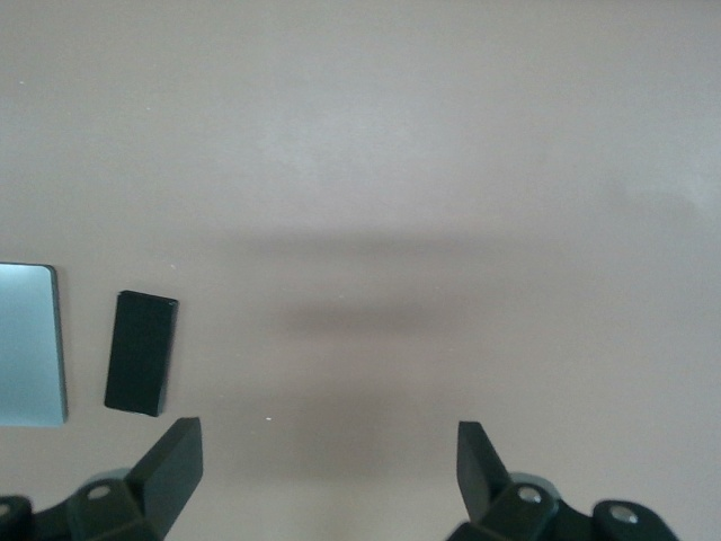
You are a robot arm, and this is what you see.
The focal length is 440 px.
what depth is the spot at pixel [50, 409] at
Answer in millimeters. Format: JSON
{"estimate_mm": 562}
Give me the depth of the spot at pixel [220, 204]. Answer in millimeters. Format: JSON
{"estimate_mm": 527}
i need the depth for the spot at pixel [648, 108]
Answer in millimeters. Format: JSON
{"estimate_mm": 527}
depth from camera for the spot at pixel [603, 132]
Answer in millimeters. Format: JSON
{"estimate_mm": 529}
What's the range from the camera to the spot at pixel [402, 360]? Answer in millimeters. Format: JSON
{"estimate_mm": 573}
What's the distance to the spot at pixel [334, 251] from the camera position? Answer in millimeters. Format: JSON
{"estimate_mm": 543}
